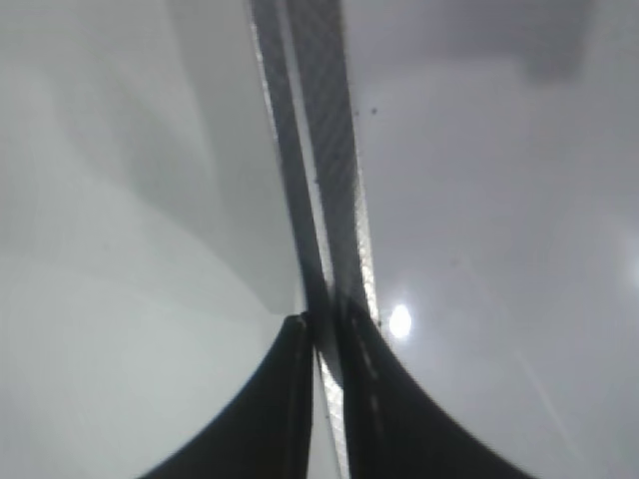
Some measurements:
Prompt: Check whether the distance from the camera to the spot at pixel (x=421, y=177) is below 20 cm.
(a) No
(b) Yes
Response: b

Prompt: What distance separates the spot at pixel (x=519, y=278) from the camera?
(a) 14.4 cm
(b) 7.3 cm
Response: a

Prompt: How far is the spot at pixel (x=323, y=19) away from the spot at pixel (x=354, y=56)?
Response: 1.0 cm.

